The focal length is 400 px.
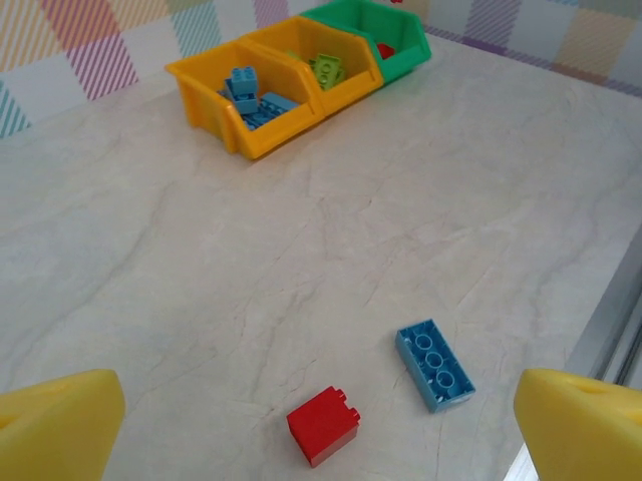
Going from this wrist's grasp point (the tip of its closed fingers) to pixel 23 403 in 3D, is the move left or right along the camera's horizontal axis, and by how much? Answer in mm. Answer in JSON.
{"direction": "left", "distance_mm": 55}

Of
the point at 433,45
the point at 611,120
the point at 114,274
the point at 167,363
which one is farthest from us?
the point at 433,45

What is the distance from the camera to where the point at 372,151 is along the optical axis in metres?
0.507

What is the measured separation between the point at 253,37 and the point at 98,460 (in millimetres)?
596

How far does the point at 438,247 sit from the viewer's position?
0.400 meters

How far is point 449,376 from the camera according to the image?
0.292 metres

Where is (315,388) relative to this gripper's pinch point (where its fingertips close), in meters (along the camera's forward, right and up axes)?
(0.216, -0.001, -0.080)

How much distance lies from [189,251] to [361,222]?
0.601ft

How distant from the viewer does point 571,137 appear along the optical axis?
51.9 cm

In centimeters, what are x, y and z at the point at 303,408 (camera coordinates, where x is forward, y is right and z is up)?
(26.9, -0.8, -11.4)

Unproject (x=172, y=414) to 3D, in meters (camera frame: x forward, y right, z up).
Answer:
(0.298, -0.109, -0.132)

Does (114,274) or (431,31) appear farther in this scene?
(431,31)

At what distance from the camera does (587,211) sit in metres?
0.429

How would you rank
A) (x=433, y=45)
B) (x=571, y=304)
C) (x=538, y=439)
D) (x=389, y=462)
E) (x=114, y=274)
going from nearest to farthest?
(x=538, y=439)
(x=389, y=462)
(x=571, y=304)
(x=114, y=274)
(x=433, y=45)

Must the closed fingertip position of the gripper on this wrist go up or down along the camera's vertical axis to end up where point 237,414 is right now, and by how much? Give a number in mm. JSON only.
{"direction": "down", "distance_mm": 96}

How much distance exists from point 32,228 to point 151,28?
15.05 inches

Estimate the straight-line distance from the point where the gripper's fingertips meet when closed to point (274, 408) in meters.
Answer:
0.228

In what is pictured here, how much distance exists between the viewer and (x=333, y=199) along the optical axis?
0.449m

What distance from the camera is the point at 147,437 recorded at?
288 millimetres

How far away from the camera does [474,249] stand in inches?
15.64

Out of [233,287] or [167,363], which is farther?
[233,287]

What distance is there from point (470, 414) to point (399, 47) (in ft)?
1.875

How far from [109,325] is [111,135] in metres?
0.312

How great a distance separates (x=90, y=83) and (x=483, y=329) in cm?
63.8

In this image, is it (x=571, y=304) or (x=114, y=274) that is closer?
(x=571, y=304)

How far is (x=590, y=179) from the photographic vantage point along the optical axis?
18.26 inches

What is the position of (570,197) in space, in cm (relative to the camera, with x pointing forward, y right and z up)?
(44.4, 29.0, 5.0)
